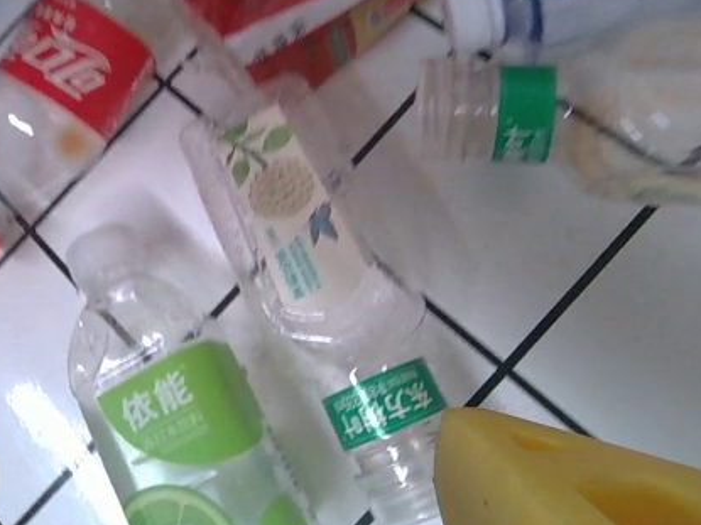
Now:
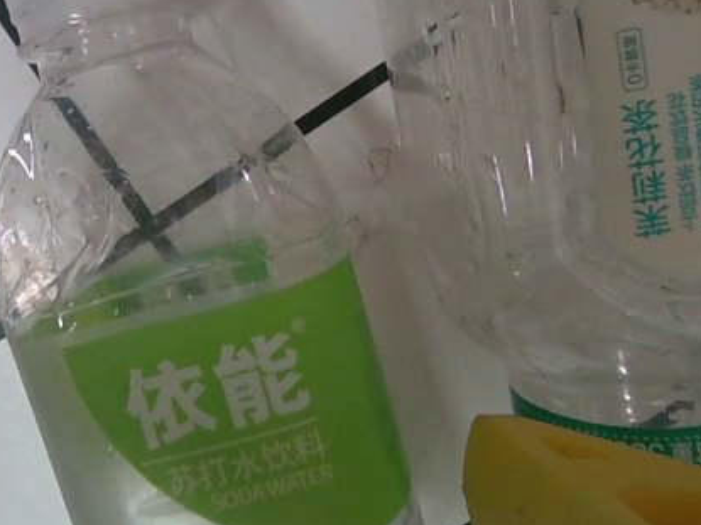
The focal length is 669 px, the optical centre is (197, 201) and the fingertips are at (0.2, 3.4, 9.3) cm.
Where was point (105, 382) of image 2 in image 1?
[113, 407]
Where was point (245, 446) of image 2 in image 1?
[170, 422]
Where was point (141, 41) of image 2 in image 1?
[121, 277]
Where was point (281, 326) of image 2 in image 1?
[176, 368]
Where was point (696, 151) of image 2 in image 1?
[303, 263]
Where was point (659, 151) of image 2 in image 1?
[291, 266]
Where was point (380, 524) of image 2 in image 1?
[237, 451]
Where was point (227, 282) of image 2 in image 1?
[155, 355]
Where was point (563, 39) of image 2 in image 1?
[249, 235]
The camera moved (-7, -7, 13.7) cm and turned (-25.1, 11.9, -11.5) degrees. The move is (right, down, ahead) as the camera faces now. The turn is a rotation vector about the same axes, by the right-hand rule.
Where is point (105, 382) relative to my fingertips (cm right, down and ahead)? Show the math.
Same point in image 1: (113, 407)
Lens distortion: small
With the camera's turn undone = (113, 407) rotated by (25.1, -11.9, 11.5) degrees = (-42, 75)
Shift in y = 75 − 382 = -307 px
Pixels from centre = 75 − 201 = -126 px
Depth = (focal length × move down − pixels from centre × move ahead) / shift = (669 × (-7) − (-126) × 13.7) / (-307) = (-4683 − (-1726.2)) / (-307) = -2956.8 / (-307) = 9.6 cm
Right of the camera = (x − centre x) × depth / focal length = (105 − 197) × 9.6 / 669 = -1.3 cm
Down from the camera = (y − centre y) × depth / focal length = (382 − 201) × 9.6 / 669 = 2.6 cm
Offset = (right, down, depth) − fingertips = (-1.3, 2.6, 9.6) − (0.2, 3.4, 9.3) = (-1.5, -0.8, 0.3) cm
Is that point where the fingertips would close? maybe
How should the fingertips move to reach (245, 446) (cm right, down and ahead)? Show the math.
Same point in image 1: (170, 422)
Lens distortion: small
With the camera's turn undone = (170, 422) rotated by (25.1, -11.9, 11.5) degrees = (16, 100)
Shift in y = 100 − 446 = -346 px
Pixels from centre = 100 − 201 = -101 px
Depth = (focal length × move down − pixels from centre × move ahead) / shift = (669 × (-7) − (-101) × 13.7) / (-346) = (-4683 − (-1383.7)) / (-346) = -3299.3 / (-346) = 9.5 cm
Right of the camera = (x − centre x) × depth / focal length = (245 − 197) × 9.5 / 669 = 0.7 cm
Down from the camera = (y − centre y) × depth / focal length = (446 − 201) × 9.5 / 669 = 3.5 cm
Offset = (right, down, depth) − fingertips = (0.7, 3.5, 9.5) − (0.2, 3.4, 9.3) = (0.5, 0.1, 0.2) cm
Is that point where the fingertips would close? yes
